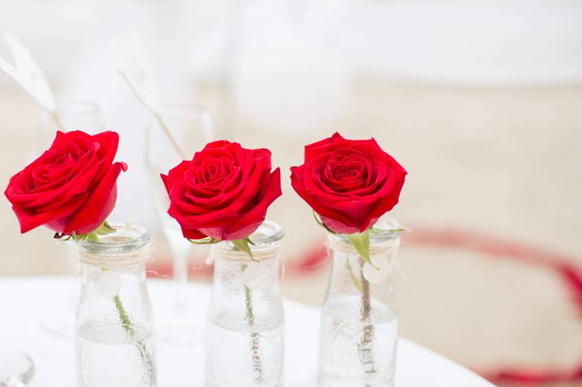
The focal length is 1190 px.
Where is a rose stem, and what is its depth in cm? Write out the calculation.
Position in the image: (253, 334)
Edges: (243, 264), (260, 381)
Apparent size = sqrt((260 - 243)^2 + (381 - 264)^2) = 118 px
Real size: about 8.9 cm
Depth = focal length * real size / apparent size = 1190 * 8.9 / 118 = 89.8 cm
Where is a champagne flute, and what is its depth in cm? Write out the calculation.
Position in the image: (160, 161)
Edges: (175, 104), (179, 342)
Apparent size = sqrt((179 - 175)^2 + (342 - 104)^2) = 238 px
Real size: about 20.6 cm
Depth = focal length * real size / apparent size = 1190 * 20.6 / 238 = 103.0 cm
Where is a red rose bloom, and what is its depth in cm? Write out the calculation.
Position in the image: (69, 184)
Edges: (19, 221), (117, 147)
Apparent size = sqrt((117 - 19)^2 + (221 - 147)^2) = 123 px
Real size: about 8.3 cm
Depth = focal length * real size / apparent size = 1190 * 8.3 / 123 = 80.3 cm
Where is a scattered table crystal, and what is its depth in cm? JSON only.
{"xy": [13, 372], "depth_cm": 94.4}
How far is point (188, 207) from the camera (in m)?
0.808
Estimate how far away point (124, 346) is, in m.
0.881
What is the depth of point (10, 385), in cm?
94.2
